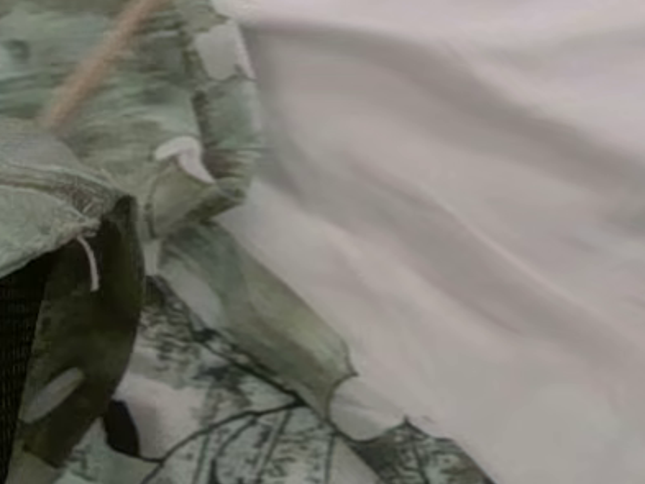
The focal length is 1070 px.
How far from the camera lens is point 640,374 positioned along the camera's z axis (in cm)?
36.3

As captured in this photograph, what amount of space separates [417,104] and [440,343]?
0.275 ft

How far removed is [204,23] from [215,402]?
126 mm

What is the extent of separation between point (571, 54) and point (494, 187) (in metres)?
0.058

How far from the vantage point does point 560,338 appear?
0.361 metres

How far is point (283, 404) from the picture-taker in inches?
13.57

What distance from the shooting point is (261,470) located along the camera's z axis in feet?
1.113

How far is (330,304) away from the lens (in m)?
0.358

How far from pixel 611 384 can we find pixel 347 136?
4.86 inches

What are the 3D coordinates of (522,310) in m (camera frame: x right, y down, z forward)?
(0.068, 0.023, 0.362)

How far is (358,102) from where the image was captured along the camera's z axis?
1.220 feet

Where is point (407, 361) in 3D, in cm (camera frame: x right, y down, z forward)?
(2.8, 3.9, 35.4)

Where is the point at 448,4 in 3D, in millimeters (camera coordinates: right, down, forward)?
(46, -86, 381)

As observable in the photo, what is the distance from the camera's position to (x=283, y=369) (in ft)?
1.130

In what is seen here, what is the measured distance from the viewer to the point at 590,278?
367 millimetres

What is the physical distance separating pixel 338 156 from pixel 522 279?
76 millimetres

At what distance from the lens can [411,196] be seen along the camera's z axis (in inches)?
14.43
